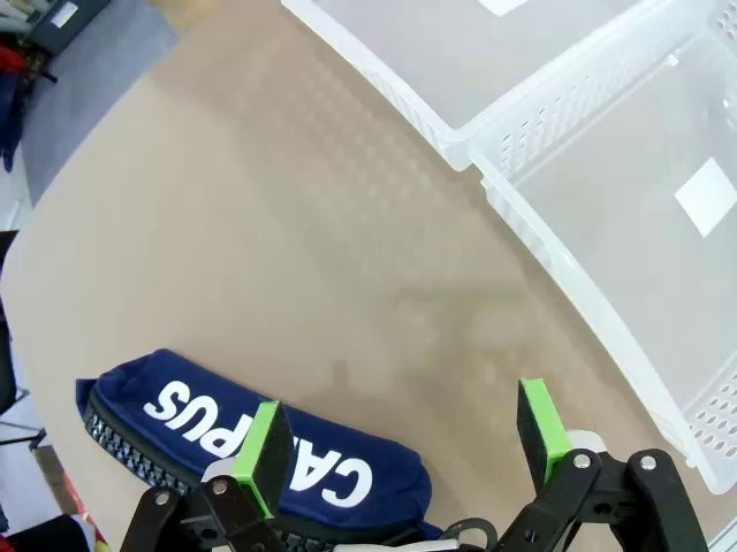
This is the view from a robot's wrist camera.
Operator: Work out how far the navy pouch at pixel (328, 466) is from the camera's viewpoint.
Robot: Approximately 21.9 centimeters.
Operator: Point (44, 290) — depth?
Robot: Approximately 32.1 centimeters.
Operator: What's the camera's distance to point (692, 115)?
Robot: Approximately 21.4 centimeters.
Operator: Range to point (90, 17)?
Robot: Approximately 168.4 centimeters.
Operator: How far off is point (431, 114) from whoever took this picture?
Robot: Approximately 18.1 centimeters.
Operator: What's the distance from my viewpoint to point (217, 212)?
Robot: Approximately 28.2 centimeters.
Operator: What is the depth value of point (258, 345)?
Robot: Approximately 26.5 centimeters.
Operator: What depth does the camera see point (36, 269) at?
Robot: Approximately 32.7 centimeters.
